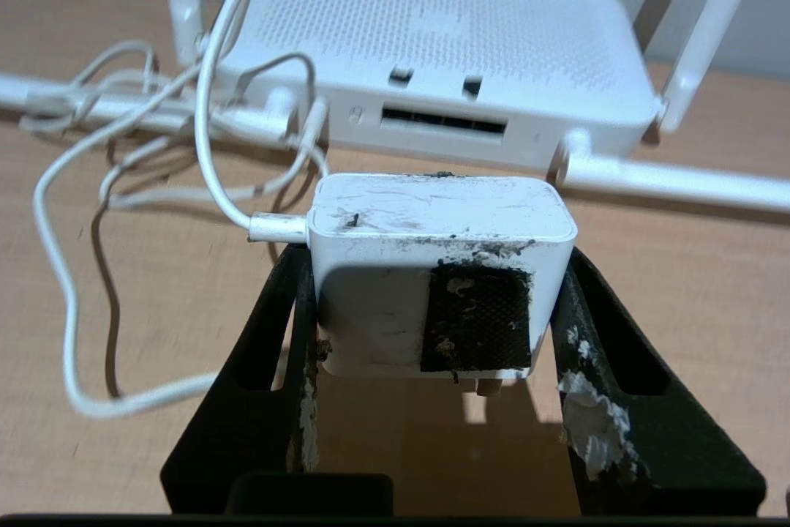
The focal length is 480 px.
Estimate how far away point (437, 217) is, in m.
0.103
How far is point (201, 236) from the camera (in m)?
0.195
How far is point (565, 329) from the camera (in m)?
0.106
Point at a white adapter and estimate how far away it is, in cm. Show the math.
Pixel: (440, 247)
Edges: (313, 273), (561, 277)
Span in the image = √((561 − 313)² + (277 − 273)²) = 248 px
Real span ≈ 5.5 cm
Distance = focal length × real span / span in the image = 480 × 5.5 / 248 = 10.6 cm
